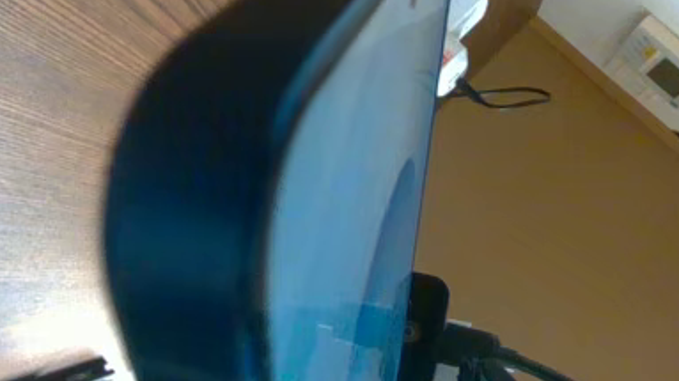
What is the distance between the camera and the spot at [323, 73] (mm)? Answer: 56 mm
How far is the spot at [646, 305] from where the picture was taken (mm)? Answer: 840 mm
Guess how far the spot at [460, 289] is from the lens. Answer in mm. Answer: 892 mm
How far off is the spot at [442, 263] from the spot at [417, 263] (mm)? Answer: 39 mm
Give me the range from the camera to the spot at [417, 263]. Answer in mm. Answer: 906 mm
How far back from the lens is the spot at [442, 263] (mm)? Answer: 898 mm
